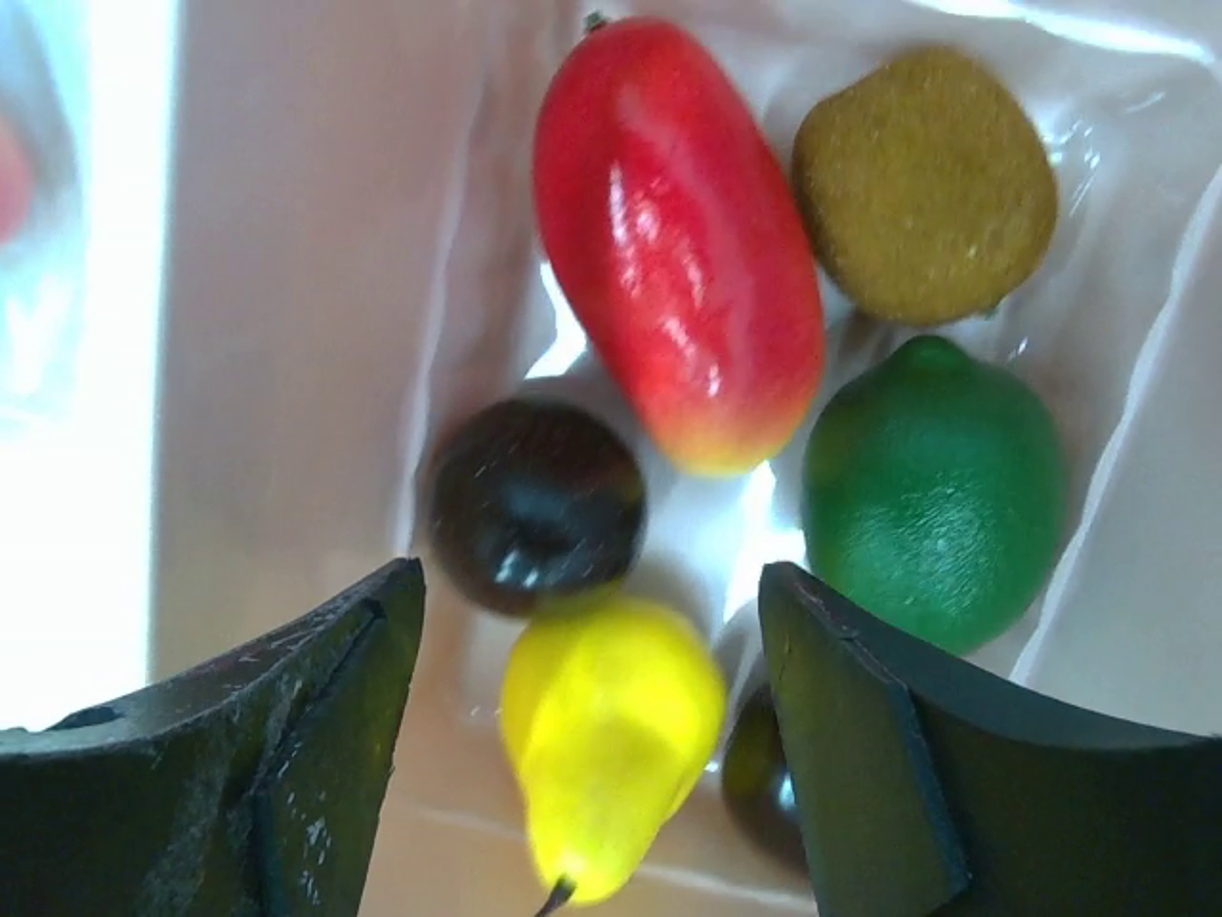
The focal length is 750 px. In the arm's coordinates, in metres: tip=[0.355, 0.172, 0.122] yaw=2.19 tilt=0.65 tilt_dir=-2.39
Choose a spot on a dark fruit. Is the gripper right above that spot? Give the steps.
Dark fruit: pixel (537, 507)
Where the gripper would land: (614, 494)
Error right in the picture: about -0.020 m
Error up in the picture: about -0.003 m
Picture right, in the arm's axes = (cos(yaw), sin(yaw)) = (cos(2.19), sin(2.19)) = (-0.580, 0.814)
Picture up, in the arm's axes = (-sin(yaw), cos(yaw)) = (-0.814, -0.580)
Move = error right * picture right + error up * picture up = -0.020 * (-0.580, 0.814) + (-0.003) * (-0.814, -0.580) = (0.014, -0.015) m
New position = tip + move = (0.355, 0.172) + (0.014, -0.015) = (0.369, 0.157) m
Distance to move = sqrt(0.014^2 + (-0.015)^2) = 0.021 m
Lined up (within 0.02 m)? 0.021 >= 0.02, so no
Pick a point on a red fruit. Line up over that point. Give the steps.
Red fruit: pixel (673, 234)
Where the gripper would land: (614, 494)
Error right in the picture: about 0.013 m
Error up in the picture: about 0.065 m
Picture right, in the arm's axes = (cos(yaw), sin(yaw)) = (cos(2.19), sin(2.19)) = (-0.580, 0.814)
Picture up, in the arm's axes = (-sin(yaw), cos(yaw)) = (-0.814, -0.580)
Move = error right * picture right + error up * picture up = 0.013 * (-0.580, 0.814) + 0.065 * (-0.814, -0.580) = (-0.060, -0.027) m
New position = tip + move = (0.355, 0.172) + (-0.060, -0.027) = (0.295, 0.145) m
Distance to move = sqrt((-0.060)^2 + (-0.027)^2) = 0.066 m
Lined up already (within 0.02 m)? 0.066 >= 0.02, so no
